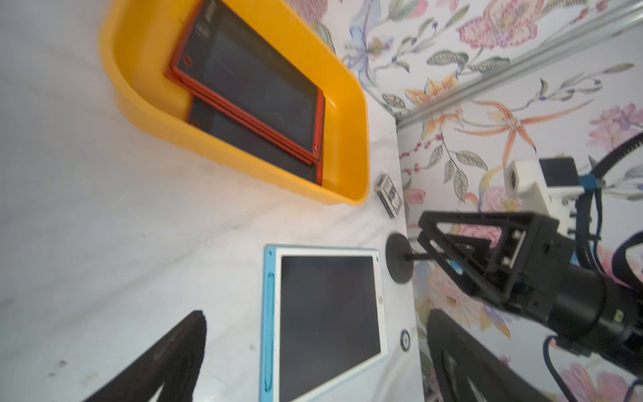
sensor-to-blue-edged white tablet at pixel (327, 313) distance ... 0.35 m
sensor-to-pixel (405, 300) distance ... 0.54 m
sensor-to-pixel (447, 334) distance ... 0.08 m
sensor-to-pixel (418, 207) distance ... 0.70 m
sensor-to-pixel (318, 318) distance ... 0.34 m
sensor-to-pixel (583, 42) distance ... 0.50 m
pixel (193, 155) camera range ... 0.26 m
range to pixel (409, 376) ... 0.49 m
